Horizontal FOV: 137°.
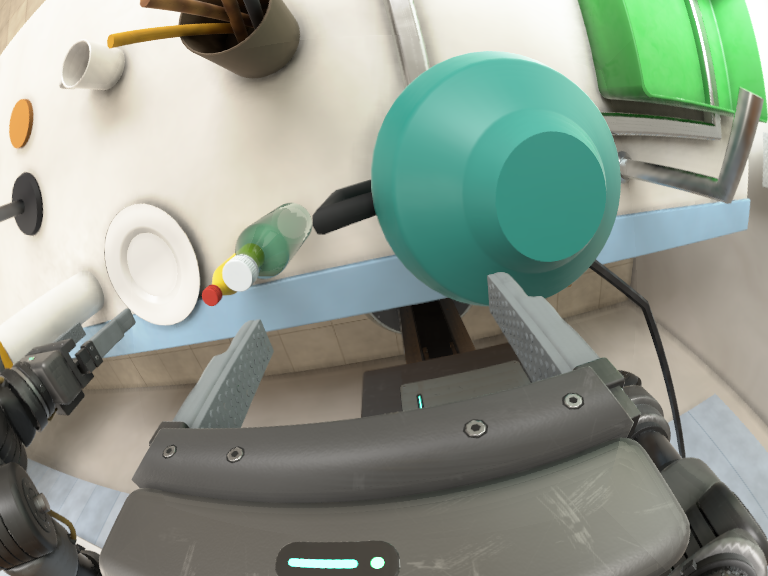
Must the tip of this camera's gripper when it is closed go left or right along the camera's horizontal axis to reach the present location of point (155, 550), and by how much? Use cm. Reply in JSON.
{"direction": "left", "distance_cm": 3.7}

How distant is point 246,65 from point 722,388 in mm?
1870

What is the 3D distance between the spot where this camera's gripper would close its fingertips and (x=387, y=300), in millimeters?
374

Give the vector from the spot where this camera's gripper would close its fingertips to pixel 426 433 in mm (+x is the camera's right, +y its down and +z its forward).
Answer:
(13, 14, -95)

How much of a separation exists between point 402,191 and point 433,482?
0.185m

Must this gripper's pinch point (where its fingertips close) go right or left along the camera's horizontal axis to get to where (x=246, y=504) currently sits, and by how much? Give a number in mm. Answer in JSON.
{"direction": "left", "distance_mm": 21}

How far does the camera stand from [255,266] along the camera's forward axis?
11.34 inches

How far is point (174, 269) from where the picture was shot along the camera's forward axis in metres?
0.496

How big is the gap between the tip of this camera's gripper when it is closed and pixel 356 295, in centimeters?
37.0

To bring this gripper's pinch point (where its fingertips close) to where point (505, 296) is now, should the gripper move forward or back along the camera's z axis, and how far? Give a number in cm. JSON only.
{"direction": "back", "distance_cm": 2.9}

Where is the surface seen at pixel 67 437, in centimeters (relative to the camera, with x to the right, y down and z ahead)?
(-221.4, 104.6, 128.4)

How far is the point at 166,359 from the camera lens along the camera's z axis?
1676 millimetres

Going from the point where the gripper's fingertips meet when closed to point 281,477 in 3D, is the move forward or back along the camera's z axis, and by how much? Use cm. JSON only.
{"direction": "back", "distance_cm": 10.0}

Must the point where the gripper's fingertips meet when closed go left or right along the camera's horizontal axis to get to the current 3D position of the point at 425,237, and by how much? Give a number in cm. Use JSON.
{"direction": "right", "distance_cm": 3.3}

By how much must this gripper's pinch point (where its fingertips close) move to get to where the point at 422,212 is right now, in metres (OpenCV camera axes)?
(0.030, -0.062, 0.051)

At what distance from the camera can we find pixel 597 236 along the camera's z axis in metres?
0.201

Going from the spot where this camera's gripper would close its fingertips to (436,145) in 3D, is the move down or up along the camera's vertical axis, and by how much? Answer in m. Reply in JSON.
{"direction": "up", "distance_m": 0.101}

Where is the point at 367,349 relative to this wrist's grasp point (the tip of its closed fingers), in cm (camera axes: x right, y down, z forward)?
(-8.1, 30.7, 150.2)

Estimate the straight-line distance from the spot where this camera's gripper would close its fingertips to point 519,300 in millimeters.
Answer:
68

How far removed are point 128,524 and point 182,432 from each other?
1.17 inches
